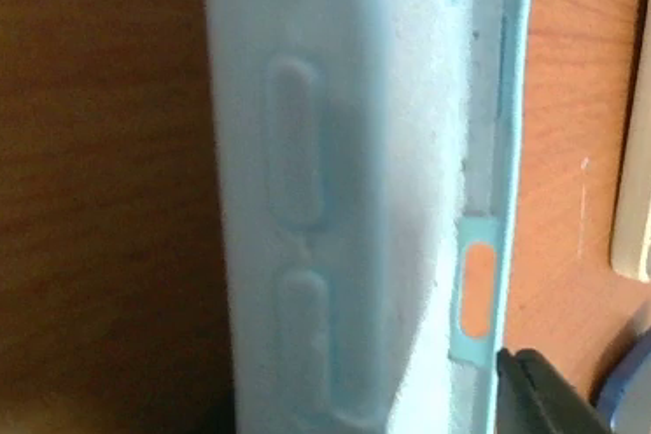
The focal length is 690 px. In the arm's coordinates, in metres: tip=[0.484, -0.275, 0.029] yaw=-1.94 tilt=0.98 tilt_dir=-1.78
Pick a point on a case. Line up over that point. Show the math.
Case: at (361, 70)
Going straight down, the gripper lands at: (316, 356)
Offset right in the image ~ -0.026 m (measured in the arm's xy plane; from this camera angle, the point appears right of the landing spot)
Offset up in the image ~ 0.051 m
Image right, in the arm's axes = (cos(yaw), sin(yaw)) = (cos(-1.94), sin(-1.94)) = (-0.361, -0.933)
Image up, in the arm's axes = (-sin(yaw), cos(yaw)) = (0.933, -0.361)
Move = offset right * image right + offset up * image up = -0.026 * (-0.361, -0.933) + 0.051 * (0.933, -0.361) = (0.057, 0.006) m
New position = tip + move = (0.484, -0.275) + (0.057, 0.006) = (0.541, -0.269) m
Distance to move = sqrt(0.057**2 + 0.006**2) = 0.057 m
Lined up to begin with (within 0.02 m)? 0.057 >= 0.02, so no
